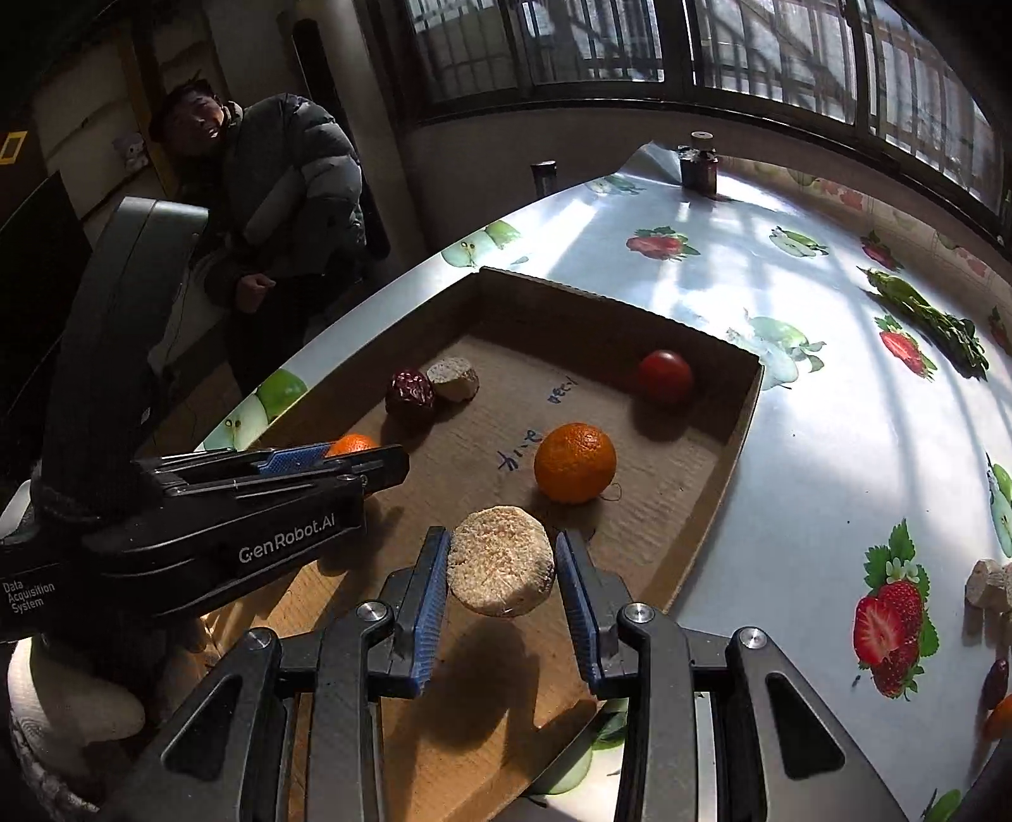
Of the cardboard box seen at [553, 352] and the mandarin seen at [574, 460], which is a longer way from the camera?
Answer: cardboard box
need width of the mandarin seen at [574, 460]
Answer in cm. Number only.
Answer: 3.4
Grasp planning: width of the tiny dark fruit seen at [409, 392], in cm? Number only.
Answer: 2.8
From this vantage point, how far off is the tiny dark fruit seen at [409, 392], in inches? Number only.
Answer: 8.2
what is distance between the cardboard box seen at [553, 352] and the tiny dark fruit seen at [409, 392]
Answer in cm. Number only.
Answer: 9.4
